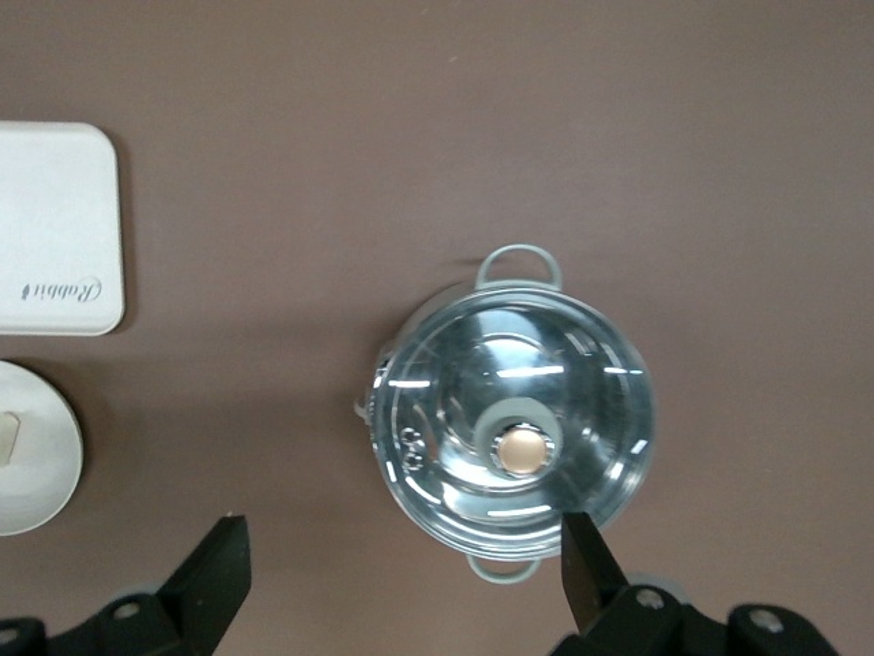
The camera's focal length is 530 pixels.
Robot self-check: advance 0.6 metres in gripper direction; still short of the pot at (x=508, y=410)? True or false?
False

Horizontal alignment with the pot at (x=508, y=410) requires moving which way, left or right? Reply in plain English.
The pot at (x=508, y=410) lies to the gripper's right.

